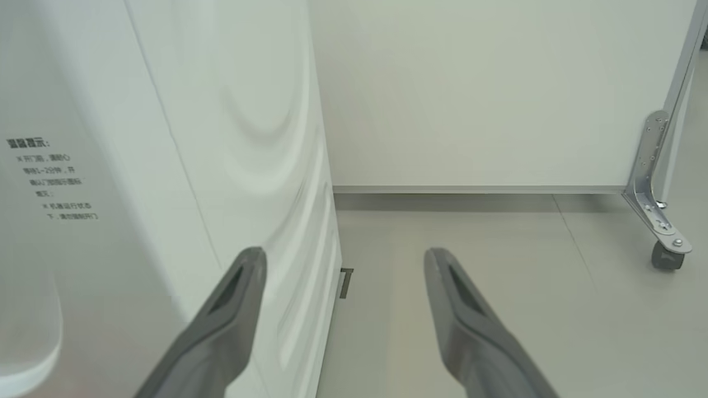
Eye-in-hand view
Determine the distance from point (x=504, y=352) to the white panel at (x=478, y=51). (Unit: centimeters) Roughly 76.0 centimeters.
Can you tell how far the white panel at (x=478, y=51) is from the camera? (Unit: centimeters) That's 75.3 centimeters.
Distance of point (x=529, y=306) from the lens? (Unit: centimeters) Approximately 69.0 centimeters.
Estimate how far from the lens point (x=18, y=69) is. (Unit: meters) Roughly 0.165 meters from the viewpoint.
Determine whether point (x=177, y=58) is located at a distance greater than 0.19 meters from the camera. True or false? True.
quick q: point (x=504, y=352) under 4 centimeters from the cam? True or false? False.
